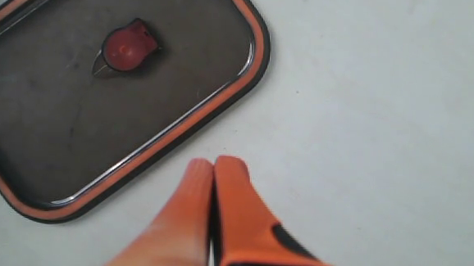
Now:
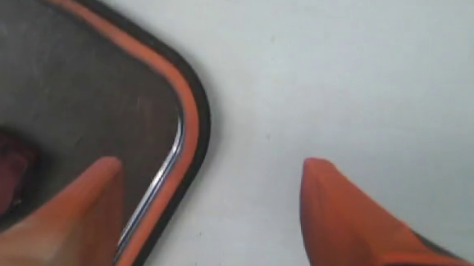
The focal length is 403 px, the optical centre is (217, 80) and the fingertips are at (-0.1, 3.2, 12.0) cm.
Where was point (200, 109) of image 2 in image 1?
[264, 55]
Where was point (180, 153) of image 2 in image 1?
[243, 76]
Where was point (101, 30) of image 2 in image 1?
out of view
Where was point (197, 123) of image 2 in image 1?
[260, 62]
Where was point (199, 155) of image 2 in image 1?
[253, 83]
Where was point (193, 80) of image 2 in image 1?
[266, 36]
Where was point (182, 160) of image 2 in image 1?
[242, 80]
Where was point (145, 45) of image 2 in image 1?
[246, 5]
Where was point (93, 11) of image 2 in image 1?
out of view
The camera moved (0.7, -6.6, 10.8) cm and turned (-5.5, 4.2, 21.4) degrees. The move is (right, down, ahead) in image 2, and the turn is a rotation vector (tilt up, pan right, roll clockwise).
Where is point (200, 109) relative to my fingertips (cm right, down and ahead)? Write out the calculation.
Same point in image 1: (264, 55)
Lens distortion: small
Without the rotation = (264, 55) rotated by (5.5, -4.2, -21.4) degrees = (216, 7)
Disparity in y = 7 − 109 = -102 px
Pixels from centre = 7 − 80 = -73 px
Depth = (focal length × move down − pixels from centre × move ahead) ÷ disparity = (403 × (-6.6) − (-73) × 10.8) ÷ (-102) = (-2659.8 − (-788.4)) ÷ (-102) = -1871.4 ÷ (-102) = 18.3 cm
Right of the camera = (x − centre x) × depth ÷ focal length = (200 − 217) × 18.3 ÷ 403 = -0.8 cm
Down from the camera = (y − centre y) × depth ÷ focal length = (109 − 80) × 18.3 ÷ 403 = 1.3 cm
Offset = (right, down, depth) − fingertips = (-0.8, 1.3, 18.3) − (-0.1, 3.2, 12.0) = (-0.7, -1.9, 6.3) cm
Would the fingertips close on that exact spot? no
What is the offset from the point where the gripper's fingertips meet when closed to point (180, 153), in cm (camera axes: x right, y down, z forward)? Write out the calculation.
Same point in image 1: (243, 76)
Lens distortion: small
Without the rotation = (243, 76) rotated by (5.5, -4.2, -21.4) degrees = (204, 34)
Disparity in y = 34 − 153 = -119 px
Pixels from centre = 34 − 80 = -46 px
Depth = (focal length × move down − pixels from centre × move ahead) ÷ disparity = (403 × (-6.6) − (-46) × 10.8) ÷ (-119) = (-2659.8 − (-496.8)) ÷ (-119) = -2163 ÷ (-119) = 18.2 cm
Right of the camera = (x − centre x) × depth ÷ focal length = (180 − 217) × 18.2 ÷ 403 = -1.7 cm
Down from the camera = (y − centre y) × depth ÷ focal length = (153 − 80) × 18.2 ÷ 403 = 3.3 cm
Offset = (right, down, depth) − fingertips = (-1.7, 3.3, 18.2) − (-0.1, 3.2, 12.0) = (-1.6, 0.1, 6.2) cm
Would the fingertips close on that exact spot? no
